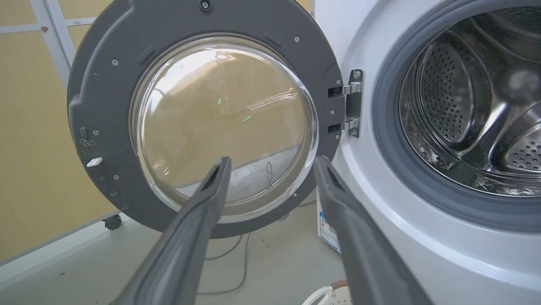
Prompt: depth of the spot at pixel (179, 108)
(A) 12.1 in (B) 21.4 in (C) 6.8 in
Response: (A) 12.1 in

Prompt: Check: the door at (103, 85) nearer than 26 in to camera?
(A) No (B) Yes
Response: (B) Yes

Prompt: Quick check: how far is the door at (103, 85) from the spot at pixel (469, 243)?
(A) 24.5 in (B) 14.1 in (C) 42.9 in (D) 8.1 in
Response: (A) 24.5 in

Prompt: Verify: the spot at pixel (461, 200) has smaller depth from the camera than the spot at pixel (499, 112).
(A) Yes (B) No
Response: (A) Yes

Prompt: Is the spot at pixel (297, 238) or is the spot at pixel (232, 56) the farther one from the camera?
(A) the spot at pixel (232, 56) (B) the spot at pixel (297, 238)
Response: (B) the spot at pixel (297, 238)

